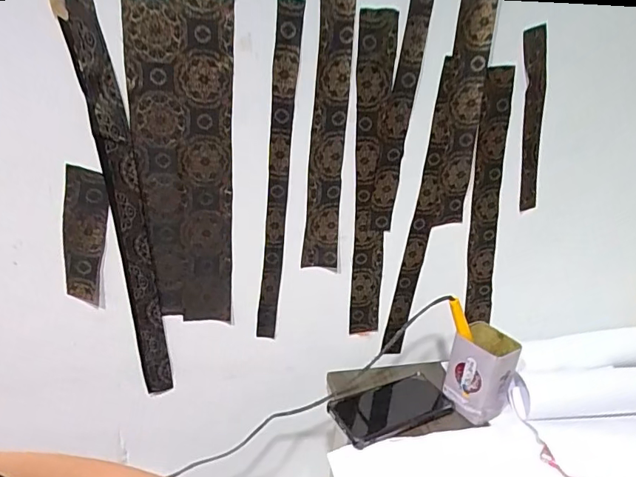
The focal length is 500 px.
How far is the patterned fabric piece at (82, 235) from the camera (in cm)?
61.2
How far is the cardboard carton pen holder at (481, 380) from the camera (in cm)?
69.3
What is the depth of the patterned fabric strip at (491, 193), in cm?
70.6
